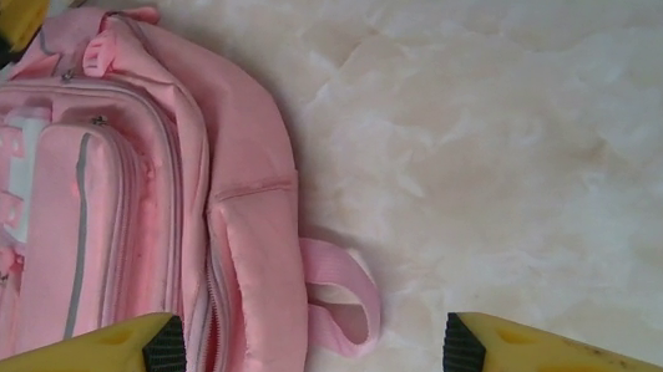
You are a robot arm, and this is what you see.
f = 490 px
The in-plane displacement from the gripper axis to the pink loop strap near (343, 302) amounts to 18 millimetres right and 128 millimetres down.
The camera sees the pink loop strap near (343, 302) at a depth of 281 millimetres.
